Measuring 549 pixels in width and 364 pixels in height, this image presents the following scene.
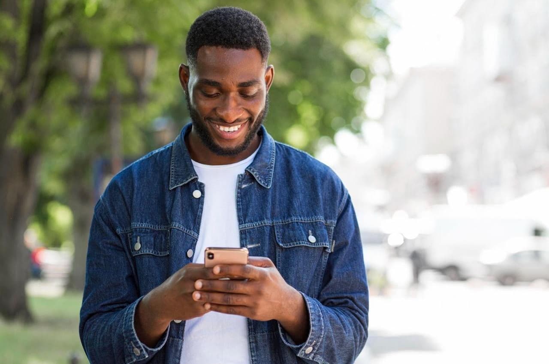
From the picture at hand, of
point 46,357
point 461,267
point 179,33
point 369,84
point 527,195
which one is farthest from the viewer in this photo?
point 527,195

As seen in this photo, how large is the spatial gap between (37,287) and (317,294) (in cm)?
3298

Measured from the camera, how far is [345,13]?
47.6ft

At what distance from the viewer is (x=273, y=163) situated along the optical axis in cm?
287

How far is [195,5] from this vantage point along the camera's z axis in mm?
11664

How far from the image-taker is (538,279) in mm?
28016

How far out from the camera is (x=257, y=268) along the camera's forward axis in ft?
7.74

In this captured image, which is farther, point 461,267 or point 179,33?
point 461,267

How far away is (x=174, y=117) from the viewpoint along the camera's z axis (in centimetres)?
2212

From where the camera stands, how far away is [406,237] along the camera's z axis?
120 feet

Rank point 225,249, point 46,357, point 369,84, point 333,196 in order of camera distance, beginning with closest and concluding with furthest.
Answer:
1. point 225,249
2. point 333,196
3. point 46,357
4. point 369,84

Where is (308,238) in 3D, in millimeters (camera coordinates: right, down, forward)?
(99, 168, 2730)

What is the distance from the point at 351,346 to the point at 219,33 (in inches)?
39.3

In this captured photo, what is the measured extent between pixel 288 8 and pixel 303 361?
36.2 feet

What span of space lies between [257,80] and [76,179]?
22.5 m

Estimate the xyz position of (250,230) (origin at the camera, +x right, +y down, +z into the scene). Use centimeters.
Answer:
(-7, 14, 273)

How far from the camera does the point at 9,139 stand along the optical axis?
13039mm

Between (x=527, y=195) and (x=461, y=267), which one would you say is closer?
(x=461, y=267)

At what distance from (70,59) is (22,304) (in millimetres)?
4211

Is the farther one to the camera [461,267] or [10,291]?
[461,267]

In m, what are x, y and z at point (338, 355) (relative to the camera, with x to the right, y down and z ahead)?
(0.19, 0.51, 2.71)

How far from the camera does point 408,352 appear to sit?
1267 centimetres

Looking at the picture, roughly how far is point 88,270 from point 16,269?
12.0m
